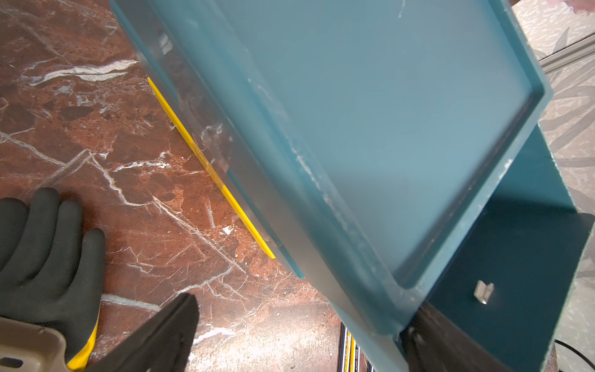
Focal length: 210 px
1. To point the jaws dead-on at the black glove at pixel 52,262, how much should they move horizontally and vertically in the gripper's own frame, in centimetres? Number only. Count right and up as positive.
-22.3, -5.7
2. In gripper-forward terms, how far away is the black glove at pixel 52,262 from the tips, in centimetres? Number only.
7.8
